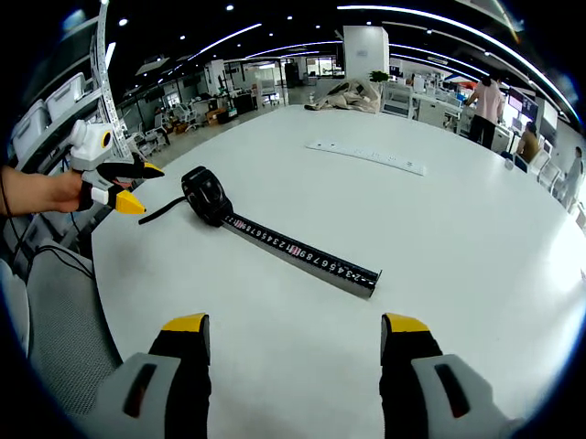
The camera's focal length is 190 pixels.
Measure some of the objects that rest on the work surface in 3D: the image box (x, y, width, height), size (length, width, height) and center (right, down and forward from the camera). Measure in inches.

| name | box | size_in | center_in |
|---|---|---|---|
| black tape measure | [139, 166, 241, 131] | [14.3, 3.7, 3.2] | [-3.0, 0.0, 9.4] |

